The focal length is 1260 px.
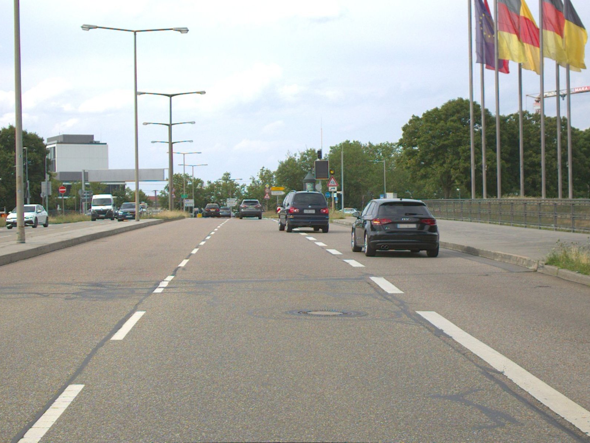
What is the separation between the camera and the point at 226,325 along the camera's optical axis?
14.2 metres

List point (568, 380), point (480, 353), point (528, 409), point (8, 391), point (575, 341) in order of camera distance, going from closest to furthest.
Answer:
1. point (528, 409)
2. point (8, 391)
3. point (568, 380)
4. point (480, 353)
5. point (575, 341)

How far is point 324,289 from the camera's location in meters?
19.2

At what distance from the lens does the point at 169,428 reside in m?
8.20

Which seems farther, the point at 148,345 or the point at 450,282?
the point at 450,282

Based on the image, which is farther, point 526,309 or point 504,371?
point 526,309

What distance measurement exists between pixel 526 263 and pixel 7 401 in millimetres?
18278

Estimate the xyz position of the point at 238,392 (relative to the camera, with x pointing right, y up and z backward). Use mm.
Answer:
(-427, -1293, -9596)

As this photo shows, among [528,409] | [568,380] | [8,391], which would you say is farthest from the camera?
[568,380]

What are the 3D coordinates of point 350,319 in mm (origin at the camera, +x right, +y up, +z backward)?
(663, -1165, -15121)

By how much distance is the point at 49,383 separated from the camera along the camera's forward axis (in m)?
10.0

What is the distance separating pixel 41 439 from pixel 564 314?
32.2 ft

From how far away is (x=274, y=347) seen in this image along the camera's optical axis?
12.3 metres

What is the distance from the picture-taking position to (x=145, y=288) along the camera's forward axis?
63.5 ft

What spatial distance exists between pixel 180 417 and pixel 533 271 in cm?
1619

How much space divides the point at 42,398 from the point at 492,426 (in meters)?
3.31

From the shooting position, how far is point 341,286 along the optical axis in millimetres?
20014

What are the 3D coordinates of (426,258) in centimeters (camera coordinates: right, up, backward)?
(291, -81, -2802)

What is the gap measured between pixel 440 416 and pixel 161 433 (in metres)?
2.04

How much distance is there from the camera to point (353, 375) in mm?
10487

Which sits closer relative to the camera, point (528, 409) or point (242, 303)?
point (528, 409)

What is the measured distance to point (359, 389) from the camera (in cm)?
984

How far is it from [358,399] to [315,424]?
1.07 m
